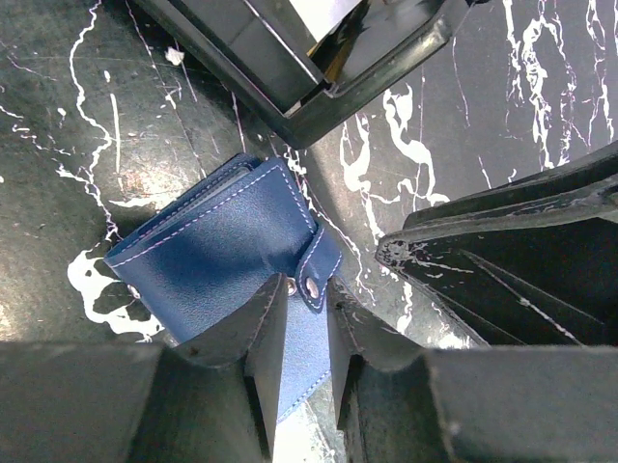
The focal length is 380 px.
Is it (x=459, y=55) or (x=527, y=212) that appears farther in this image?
(x=459, y=55)

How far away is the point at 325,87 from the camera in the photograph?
0.13m

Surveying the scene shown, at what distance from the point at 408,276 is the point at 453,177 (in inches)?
4.83

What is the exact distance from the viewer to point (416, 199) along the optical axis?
226 millimetres

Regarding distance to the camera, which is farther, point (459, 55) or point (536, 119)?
point (536, 119)

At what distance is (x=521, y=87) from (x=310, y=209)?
19.5 cm

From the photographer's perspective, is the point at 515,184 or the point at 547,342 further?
the point at 515,184

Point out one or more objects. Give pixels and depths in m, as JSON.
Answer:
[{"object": "holder", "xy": [217, 255], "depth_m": 0.146}, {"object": "black tray", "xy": [386, 78], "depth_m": 0.124}]

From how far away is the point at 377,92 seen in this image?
0.13 metres

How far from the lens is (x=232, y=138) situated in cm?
16.3

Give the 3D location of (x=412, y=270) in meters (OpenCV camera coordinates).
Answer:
(0.039, 0.013, 0.143)

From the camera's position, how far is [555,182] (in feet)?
0.41

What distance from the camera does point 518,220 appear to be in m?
0.11

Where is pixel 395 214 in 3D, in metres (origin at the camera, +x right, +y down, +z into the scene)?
(0.049, -0.012, 0.218)

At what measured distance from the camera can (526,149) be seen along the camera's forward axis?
0.28 metres

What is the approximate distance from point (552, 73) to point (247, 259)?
0.28 m

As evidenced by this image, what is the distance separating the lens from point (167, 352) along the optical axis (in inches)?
1.36

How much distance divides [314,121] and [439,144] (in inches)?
4.83
